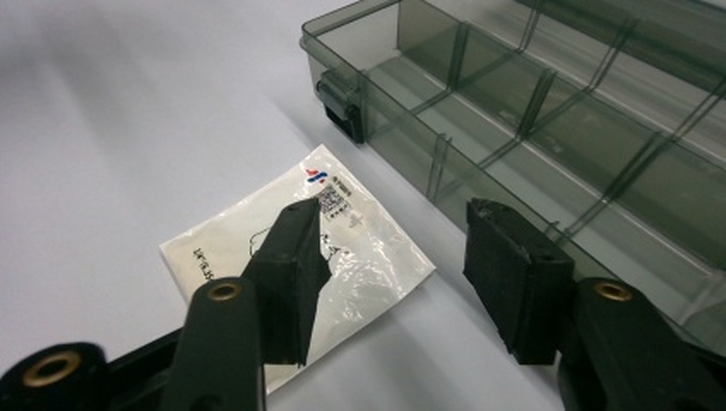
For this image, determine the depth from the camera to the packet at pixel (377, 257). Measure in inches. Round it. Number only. 6
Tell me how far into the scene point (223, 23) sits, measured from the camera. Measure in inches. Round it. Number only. 10
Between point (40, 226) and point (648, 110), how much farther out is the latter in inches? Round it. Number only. 1
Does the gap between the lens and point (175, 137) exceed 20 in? no
